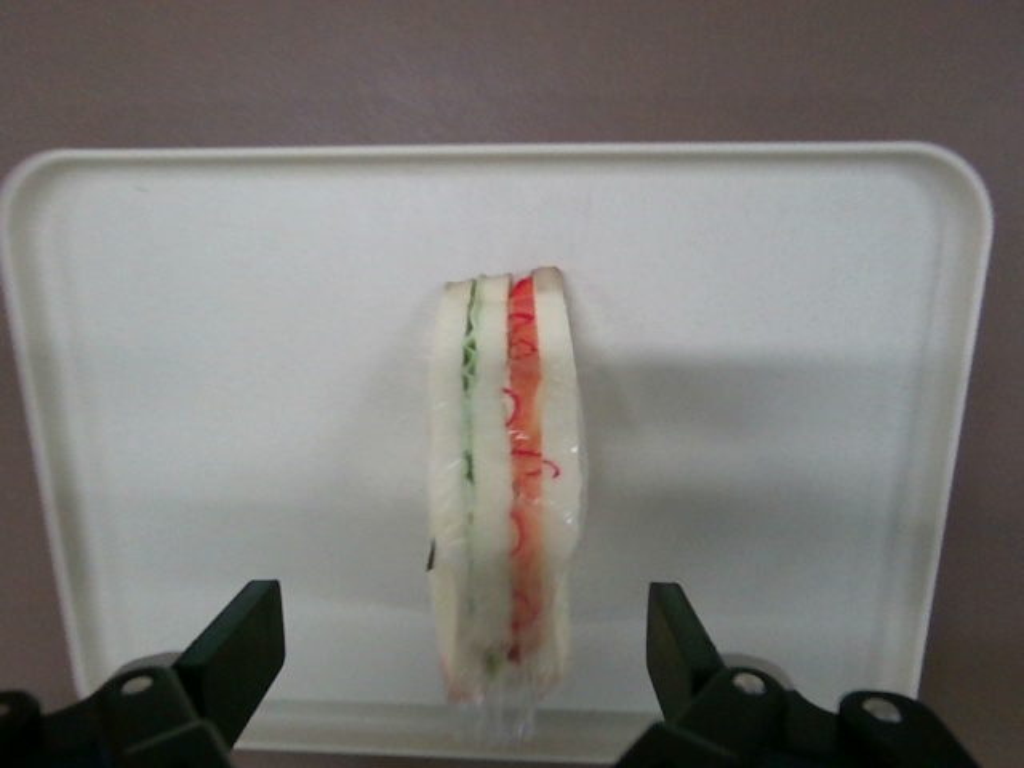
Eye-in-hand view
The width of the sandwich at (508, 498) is 5 cm.
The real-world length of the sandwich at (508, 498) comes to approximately 15 cm.
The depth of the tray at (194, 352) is 26 cm.
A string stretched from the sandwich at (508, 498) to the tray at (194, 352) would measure 16 cm.
